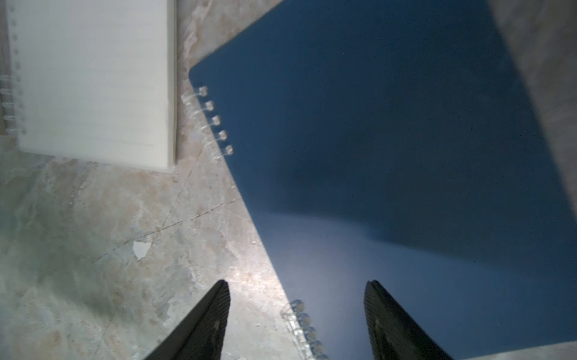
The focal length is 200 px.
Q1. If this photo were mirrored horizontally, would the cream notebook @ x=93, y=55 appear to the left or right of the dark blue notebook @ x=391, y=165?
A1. right

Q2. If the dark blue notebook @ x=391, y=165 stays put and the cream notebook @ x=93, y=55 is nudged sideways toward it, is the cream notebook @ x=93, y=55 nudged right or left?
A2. right

